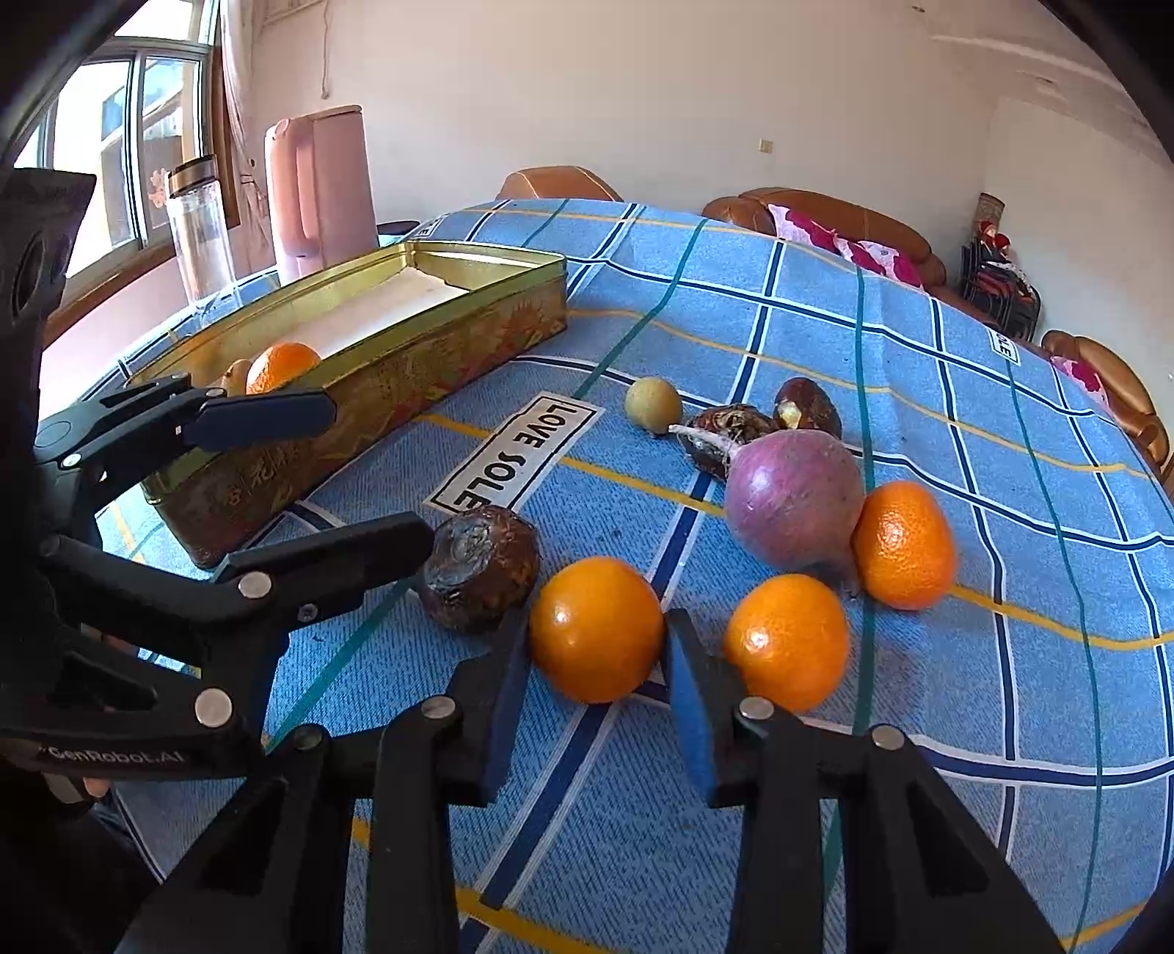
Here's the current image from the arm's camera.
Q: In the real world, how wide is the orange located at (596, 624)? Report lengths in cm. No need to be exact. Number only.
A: 3
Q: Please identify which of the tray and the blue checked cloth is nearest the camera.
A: blue checked cloth
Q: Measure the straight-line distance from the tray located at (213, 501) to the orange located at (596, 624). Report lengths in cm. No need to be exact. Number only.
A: 16
